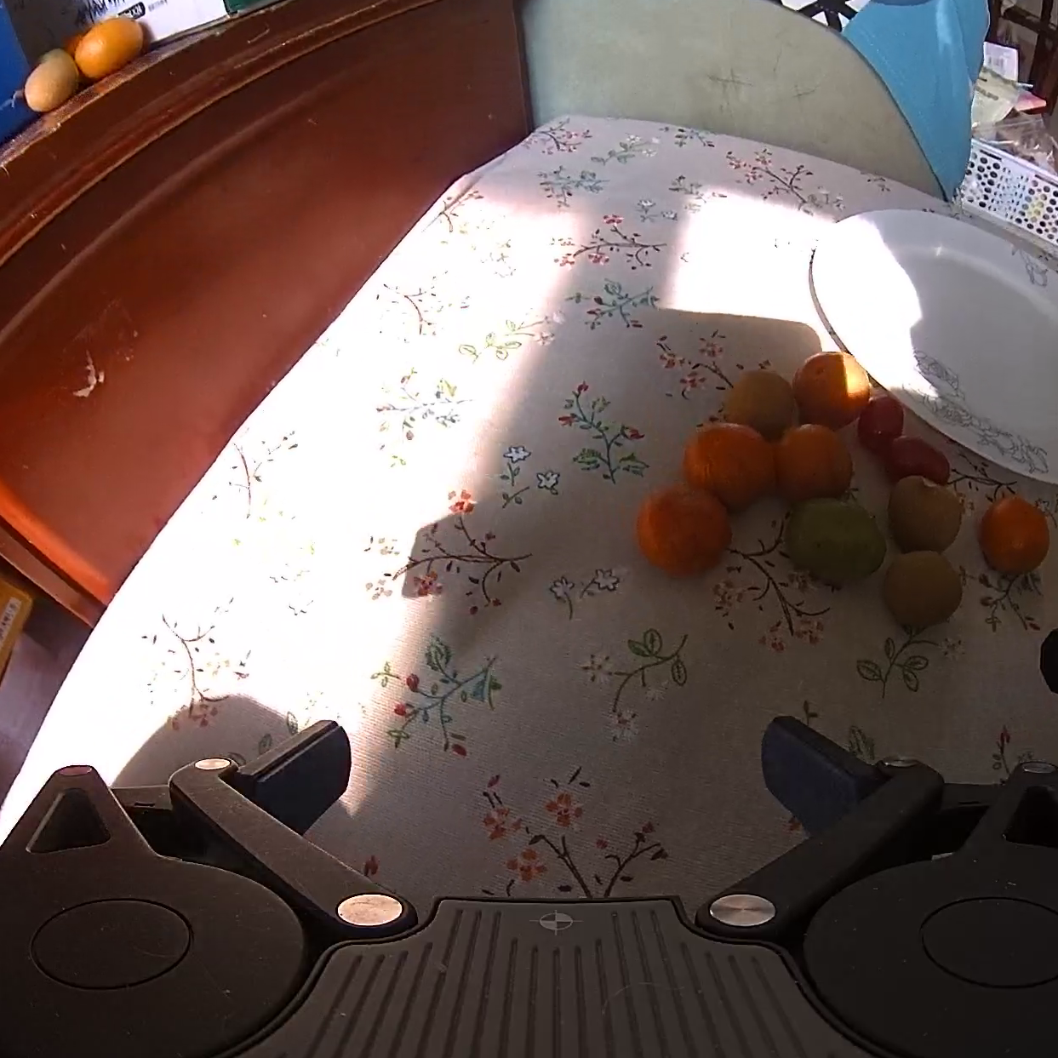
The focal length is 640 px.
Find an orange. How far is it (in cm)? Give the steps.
Pixel: (682, 523)
Opposite edges: (637, 530), (729, 530)
Span in pixels = 729 - 637 = 92 px
True span ~ 3.2 cm
Depth = focal length * true span / span in pixels = 640 * 3.2 / 92 = 22.3 cm
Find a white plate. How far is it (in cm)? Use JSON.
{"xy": [951, 316], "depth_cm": 27.2}
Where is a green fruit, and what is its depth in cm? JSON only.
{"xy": [833, 539], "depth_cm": 20.0}
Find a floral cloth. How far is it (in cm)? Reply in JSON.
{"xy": [408, 554], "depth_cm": 23.0}
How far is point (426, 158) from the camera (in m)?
0.320
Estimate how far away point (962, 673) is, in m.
0.190
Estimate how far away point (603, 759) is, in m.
0.189
